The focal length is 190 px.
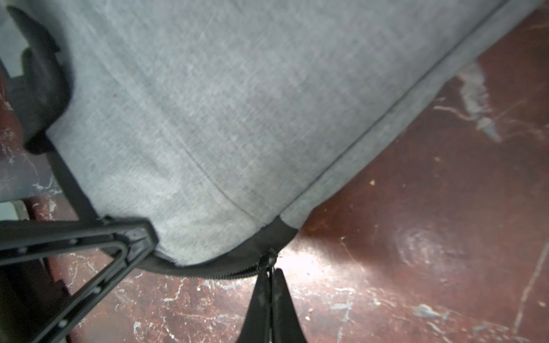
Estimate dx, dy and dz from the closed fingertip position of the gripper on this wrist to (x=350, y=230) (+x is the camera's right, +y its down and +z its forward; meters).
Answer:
(0.044, -0.019, 0.012)

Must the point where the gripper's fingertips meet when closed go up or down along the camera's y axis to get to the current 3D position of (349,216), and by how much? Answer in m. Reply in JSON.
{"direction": "up", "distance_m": 0.027}

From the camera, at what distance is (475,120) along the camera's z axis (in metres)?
0.084

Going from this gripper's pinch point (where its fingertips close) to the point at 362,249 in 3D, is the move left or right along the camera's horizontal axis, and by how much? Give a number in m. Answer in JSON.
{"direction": "right", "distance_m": 0.051}

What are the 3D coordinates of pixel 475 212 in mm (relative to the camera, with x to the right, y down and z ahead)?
(95, 18, 89)

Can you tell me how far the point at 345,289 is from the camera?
0.372ft

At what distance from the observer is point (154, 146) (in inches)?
3.44

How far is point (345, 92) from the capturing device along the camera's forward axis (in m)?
0.080

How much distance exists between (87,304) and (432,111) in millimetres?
190

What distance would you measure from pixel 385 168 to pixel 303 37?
7.0 centimetres

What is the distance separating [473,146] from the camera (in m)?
0.086

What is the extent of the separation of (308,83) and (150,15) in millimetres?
71

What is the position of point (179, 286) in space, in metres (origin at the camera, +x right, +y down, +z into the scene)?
(-0.075, 0.089, 0.157)

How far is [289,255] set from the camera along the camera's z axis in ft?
0.399

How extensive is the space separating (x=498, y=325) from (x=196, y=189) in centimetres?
15.7

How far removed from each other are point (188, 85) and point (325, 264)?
114mm

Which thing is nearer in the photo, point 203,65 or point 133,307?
point 203,65

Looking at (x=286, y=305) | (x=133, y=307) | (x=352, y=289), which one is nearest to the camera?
(x=286, y=305)

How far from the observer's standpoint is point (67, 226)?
0.091 metres

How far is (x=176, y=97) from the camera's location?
8.1 cm

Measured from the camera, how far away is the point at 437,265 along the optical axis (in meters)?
0.097

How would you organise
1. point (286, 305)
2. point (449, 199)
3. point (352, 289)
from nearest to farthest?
point (286, 305) < point (449, 199) < point (352, 289)

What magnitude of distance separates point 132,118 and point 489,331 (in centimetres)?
19.5

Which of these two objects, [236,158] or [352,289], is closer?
[236,158]

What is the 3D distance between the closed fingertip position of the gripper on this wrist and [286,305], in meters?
0.026

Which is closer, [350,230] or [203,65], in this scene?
[203,65]

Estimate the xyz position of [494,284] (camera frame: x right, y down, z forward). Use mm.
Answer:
(106, 51, 91)
